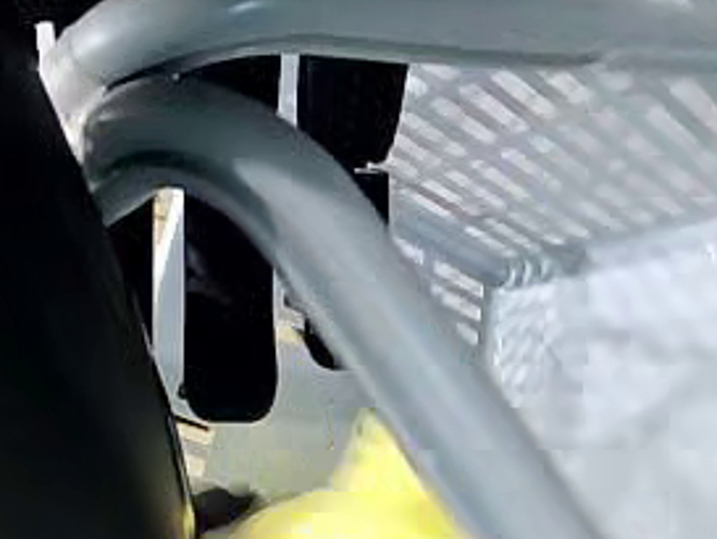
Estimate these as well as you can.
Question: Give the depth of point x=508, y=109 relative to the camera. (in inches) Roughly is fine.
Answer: About 14 inches.

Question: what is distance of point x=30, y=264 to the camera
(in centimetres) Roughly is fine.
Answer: About 6 centimetres.

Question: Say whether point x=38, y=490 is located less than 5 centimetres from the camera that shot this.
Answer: No.

